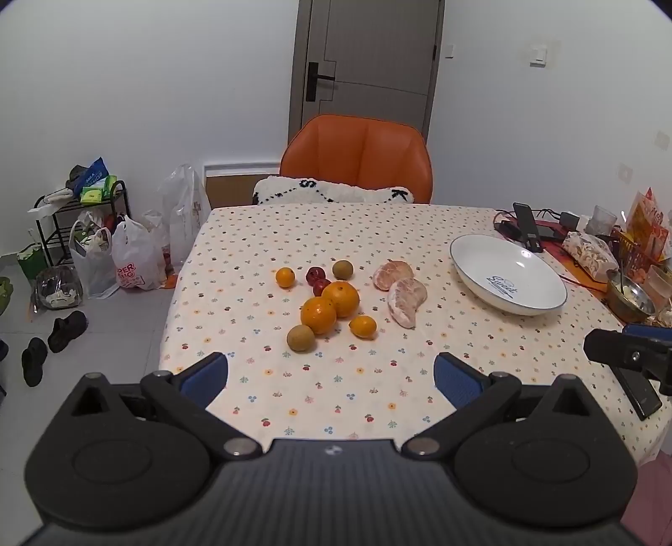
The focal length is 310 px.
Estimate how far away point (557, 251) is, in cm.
60.5
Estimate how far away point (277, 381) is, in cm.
28.0
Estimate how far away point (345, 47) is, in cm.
139.8
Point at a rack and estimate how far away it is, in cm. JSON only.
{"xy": [117, 192], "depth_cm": 143.2}
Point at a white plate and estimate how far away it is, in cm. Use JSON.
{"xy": [500, 271], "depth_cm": 47.3}
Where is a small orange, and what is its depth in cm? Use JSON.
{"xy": [318, 311], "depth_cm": 32.2}
